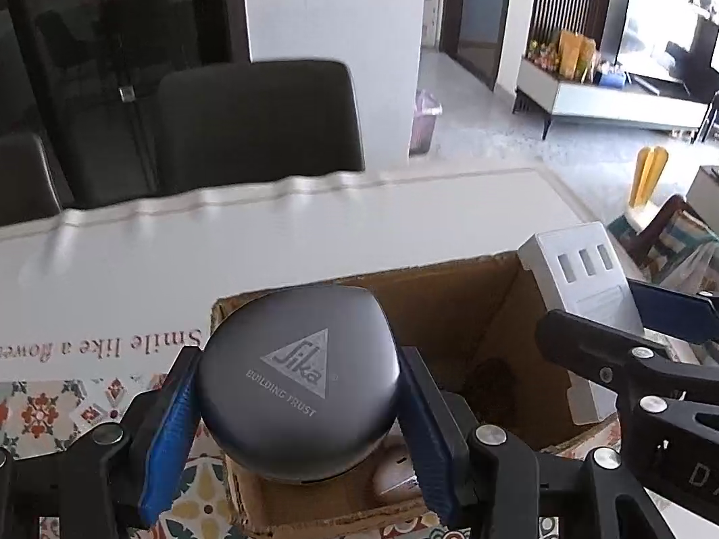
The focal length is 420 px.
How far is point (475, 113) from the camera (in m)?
2.38
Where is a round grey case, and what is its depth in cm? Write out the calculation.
Pixel: (296, 377)
Endpoints: (198, 402), (398, 369)
Apparent size = √((398 − 198)² + (402 − 369)²) = 203 px
Actual size ≈ 5.2 cm
Distance from the camera = focal length × actual size / apparent size = 420 × 5.2 / 203 = 10.8 cm
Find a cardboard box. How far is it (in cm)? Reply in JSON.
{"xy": [465, 313], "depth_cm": 32.3}
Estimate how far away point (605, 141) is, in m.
2.17
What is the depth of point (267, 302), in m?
0.11
